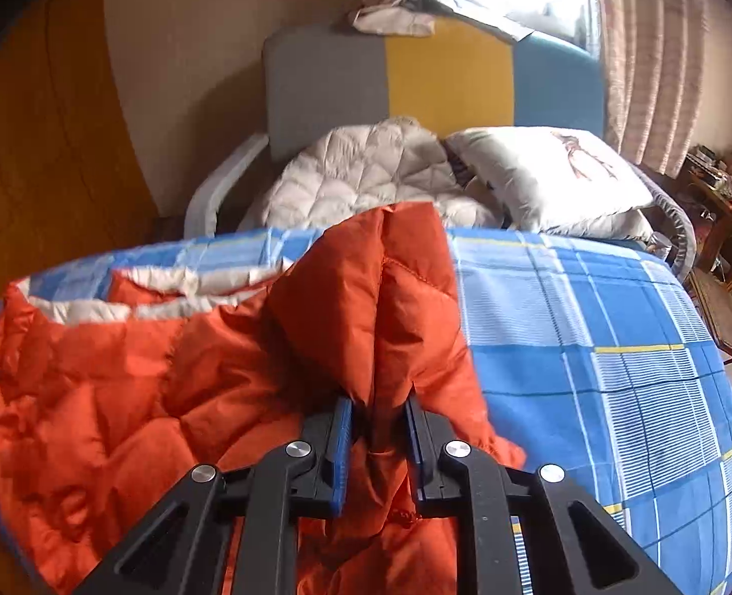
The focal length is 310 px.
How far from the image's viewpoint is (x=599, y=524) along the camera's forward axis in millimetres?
39

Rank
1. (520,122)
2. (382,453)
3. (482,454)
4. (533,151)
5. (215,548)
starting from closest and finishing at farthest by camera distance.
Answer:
(215,548) < (482,454) < (382,453) < (533,151) < (520,122)

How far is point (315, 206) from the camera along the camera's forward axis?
2.078 ft

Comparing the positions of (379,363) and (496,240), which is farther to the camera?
(496,240)

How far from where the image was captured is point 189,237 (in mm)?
549

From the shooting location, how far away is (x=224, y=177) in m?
0.616

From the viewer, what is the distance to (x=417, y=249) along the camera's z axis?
4.89 inches

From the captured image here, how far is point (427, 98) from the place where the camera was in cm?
72.6

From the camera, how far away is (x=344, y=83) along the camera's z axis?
724mm

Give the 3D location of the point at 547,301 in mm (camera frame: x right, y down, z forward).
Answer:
(180, 2, 274)

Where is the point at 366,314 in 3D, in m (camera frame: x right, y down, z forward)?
(0.000, 0.006, 0.108)

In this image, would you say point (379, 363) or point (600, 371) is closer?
point (379, 363)

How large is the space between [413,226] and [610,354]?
0.252 metres

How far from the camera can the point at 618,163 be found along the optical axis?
20.40 inches

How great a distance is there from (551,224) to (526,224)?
5.0 centimetres

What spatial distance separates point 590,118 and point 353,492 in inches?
44.27

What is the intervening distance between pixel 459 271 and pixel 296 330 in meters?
0.233

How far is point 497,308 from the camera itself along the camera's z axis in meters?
0.277

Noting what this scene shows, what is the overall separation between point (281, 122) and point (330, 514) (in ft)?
3.155

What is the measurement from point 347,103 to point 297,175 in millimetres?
300

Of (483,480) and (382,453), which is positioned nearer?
(483,480)

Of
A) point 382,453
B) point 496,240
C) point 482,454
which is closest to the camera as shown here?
point 482,454

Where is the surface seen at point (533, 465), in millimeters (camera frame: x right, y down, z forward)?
(120, 119, 177)
